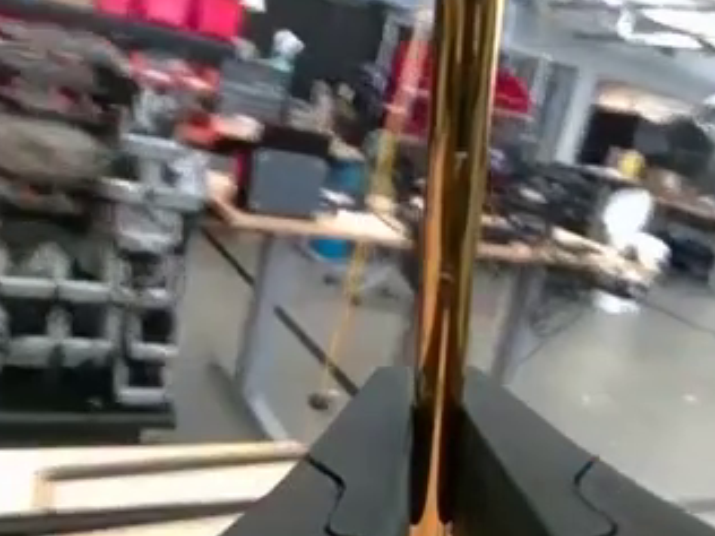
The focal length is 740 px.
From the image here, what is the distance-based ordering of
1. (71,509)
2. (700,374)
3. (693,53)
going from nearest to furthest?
(71,509)
(700,374)
(693,53)

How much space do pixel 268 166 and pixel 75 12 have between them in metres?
0.63

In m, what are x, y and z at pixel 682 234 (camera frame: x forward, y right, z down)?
(5.080, 2.250, -0.235)

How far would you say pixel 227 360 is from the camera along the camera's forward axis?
283.4cm

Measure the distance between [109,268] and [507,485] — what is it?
6.816 feet

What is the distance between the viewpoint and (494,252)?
2494 millimetres

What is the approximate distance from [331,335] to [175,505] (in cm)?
286.5

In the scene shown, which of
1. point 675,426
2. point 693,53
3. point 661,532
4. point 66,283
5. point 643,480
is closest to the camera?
point 661,532

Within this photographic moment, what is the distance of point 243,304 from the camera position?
11.505 feet

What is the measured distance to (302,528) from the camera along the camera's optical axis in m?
0.06

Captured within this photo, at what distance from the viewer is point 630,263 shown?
2896 mm

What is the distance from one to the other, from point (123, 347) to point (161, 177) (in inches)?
20.18

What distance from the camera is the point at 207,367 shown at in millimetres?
2731

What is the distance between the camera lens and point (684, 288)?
522.4 cm

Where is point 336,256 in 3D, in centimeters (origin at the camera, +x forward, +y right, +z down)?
(417.5, -12.4, -6.4)

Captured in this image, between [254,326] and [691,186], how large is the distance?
3660 millimetres

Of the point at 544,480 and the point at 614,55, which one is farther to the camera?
the point at 614,55

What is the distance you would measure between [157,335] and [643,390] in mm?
2599

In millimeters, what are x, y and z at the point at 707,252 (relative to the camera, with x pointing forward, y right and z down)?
(5107, 2437, -110)

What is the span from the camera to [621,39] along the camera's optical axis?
4.76 m

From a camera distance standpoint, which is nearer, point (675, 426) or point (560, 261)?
point (560, 261)

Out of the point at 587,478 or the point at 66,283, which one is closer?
the point at 587,478

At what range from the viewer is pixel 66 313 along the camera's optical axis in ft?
6.63
